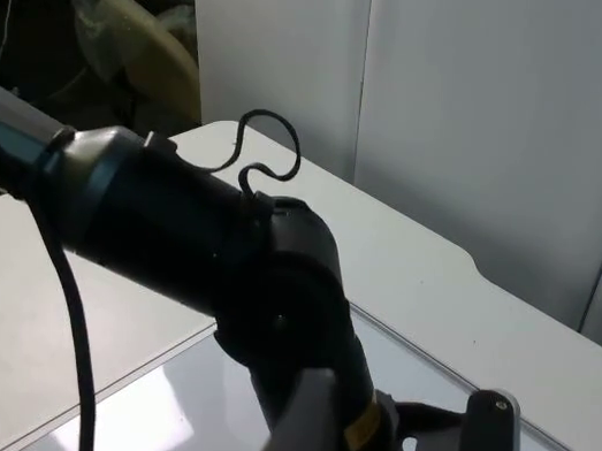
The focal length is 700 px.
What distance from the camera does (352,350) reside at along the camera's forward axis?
0.292 m

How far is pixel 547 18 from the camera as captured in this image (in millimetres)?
738

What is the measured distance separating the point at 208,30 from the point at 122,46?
91.5 cm

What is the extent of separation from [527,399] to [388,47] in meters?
0.475

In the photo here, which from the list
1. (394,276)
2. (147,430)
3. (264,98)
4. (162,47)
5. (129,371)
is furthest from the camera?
(162,47)

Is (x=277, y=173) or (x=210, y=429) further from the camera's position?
(x=277, y=173)

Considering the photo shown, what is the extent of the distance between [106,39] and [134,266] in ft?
6.149

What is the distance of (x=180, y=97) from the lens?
1985 mm

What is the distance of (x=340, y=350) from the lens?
0.932ft

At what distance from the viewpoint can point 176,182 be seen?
265 millimetres

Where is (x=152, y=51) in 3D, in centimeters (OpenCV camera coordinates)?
(-40.9, -48.2, 195.7)

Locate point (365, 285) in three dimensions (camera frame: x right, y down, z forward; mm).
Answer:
(75, 71, 815)

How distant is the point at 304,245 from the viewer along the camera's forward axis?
283mm

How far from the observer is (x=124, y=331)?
2.395 feet

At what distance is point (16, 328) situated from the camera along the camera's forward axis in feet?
2.390

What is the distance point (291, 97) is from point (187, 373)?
1.808ft

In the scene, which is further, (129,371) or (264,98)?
(264,98)

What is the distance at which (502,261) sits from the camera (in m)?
0.904

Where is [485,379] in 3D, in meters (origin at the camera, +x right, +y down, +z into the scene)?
(0.185, 0.155, 0.704)

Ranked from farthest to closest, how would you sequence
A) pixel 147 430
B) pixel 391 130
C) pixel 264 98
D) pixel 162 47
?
pixel 162 47
pixel 264 98
pixel 391 130
pixel 147 430

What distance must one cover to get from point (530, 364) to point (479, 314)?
8.2 centimetres

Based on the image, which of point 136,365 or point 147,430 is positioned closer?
point 147,430

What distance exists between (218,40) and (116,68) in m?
0.991
